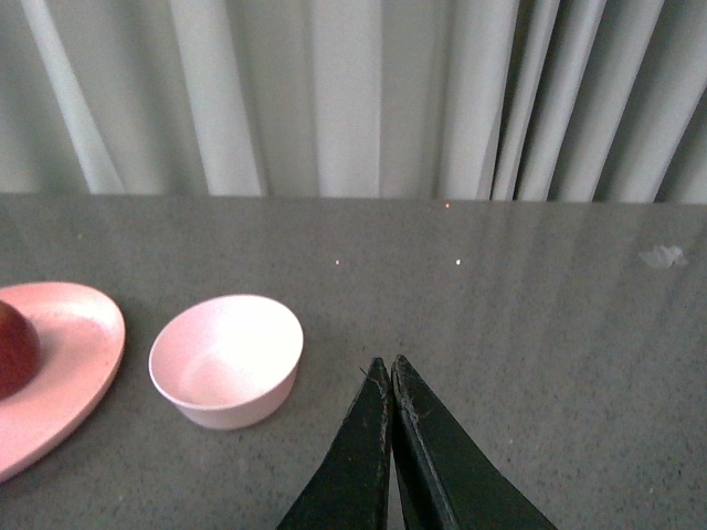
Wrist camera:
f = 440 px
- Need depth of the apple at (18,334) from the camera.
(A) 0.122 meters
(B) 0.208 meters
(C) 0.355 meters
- C
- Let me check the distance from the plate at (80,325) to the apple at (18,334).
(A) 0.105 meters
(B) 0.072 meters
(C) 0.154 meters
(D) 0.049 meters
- B
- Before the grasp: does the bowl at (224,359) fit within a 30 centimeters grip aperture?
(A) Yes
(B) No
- A
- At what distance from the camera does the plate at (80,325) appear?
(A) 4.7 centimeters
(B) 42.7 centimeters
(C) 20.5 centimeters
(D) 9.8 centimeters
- B
